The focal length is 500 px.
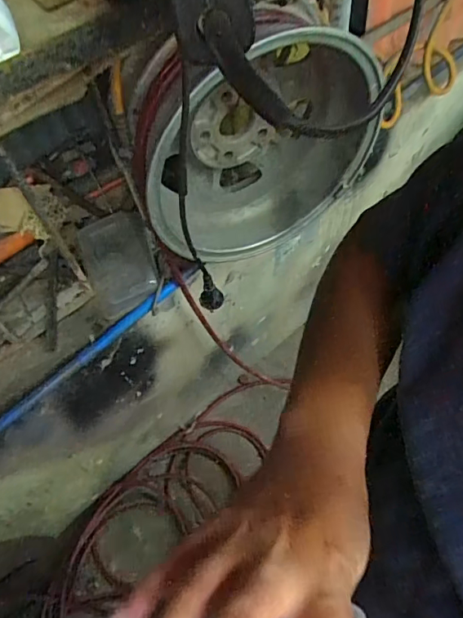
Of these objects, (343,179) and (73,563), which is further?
(73,563)

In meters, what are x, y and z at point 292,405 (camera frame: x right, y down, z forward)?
(0.045, 0.071, 0.367)

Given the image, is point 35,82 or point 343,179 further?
point 343,179

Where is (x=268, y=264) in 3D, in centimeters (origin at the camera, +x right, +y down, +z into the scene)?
(8.6, -10.4, 117.1)

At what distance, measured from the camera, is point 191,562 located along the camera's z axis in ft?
0.874

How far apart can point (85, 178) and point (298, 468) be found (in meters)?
0.795

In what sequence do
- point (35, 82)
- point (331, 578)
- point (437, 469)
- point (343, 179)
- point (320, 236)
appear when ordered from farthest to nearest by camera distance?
point (320, 236) > point (343, 179) > point (35, 82) > point (437, 469) > point (331, 578)

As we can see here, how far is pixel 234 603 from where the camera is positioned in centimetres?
22.3

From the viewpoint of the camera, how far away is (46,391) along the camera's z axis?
0.871m

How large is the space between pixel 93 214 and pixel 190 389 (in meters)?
0.644

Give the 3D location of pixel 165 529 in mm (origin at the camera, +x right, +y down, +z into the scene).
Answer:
(-195, 650, 1470)

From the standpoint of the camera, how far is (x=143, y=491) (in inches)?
57.59

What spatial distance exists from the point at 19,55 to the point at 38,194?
0.598m

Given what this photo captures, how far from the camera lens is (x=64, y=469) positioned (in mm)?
1192

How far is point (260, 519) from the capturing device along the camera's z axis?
269mm

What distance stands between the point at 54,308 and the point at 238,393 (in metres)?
0.816

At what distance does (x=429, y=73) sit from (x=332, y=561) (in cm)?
118.6

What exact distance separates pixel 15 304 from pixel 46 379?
143 millimetres

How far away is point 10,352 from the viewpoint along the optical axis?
0.871 metres

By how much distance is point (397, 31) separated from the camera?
1.021 meters

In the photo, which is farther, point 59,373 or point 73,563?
point 73,563

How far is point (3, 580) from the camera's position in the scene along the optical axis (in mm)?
1335

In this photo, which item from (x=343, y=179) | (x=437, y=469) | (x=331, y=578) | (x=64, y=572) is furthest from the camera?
(x=64, y=572)
